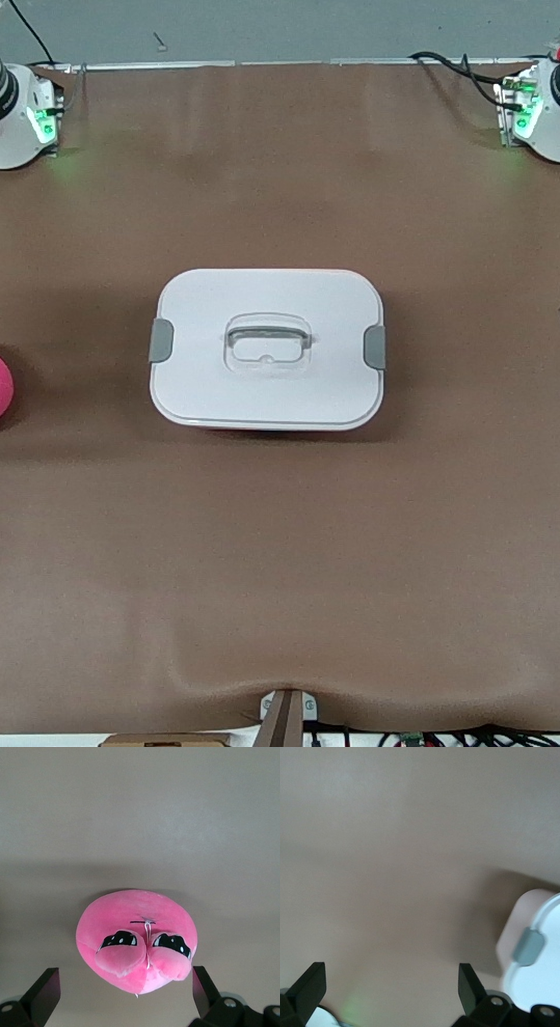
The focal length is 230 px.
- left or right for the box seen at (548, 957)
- My answer: right.
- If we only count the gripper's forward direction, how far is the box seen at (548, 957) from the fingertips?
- Still 210 millimeters.
